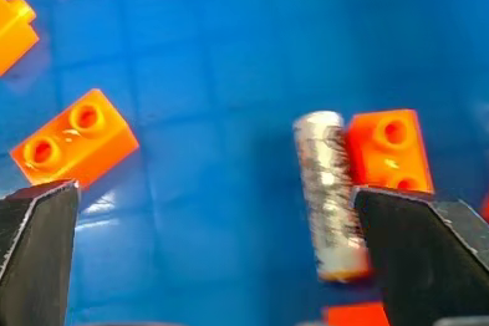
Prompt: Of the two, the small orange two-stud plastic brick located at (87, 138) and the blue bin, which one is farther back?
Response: The blue bin

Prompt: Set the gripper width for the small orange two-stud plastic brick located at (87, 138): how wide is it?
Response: About 3.0 centimeters

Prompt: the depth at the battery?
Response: About 12.4 centimeters

